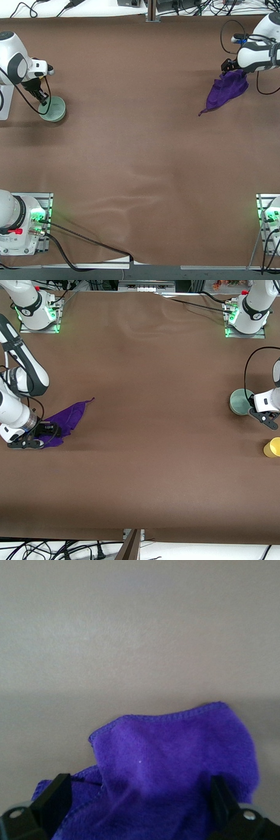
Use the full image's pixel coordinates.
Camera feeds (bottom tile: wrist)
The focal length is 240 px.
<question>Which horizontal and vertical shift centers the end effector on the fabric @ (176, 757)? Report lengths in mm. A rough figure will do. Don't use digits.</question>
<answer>right by twenty-two millimetres, up by twenty millimetres</answer>
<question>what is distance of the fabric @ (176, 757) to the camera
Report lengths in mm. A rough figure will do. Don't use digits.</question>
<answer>one hundred fifty-two millimetres</answer>
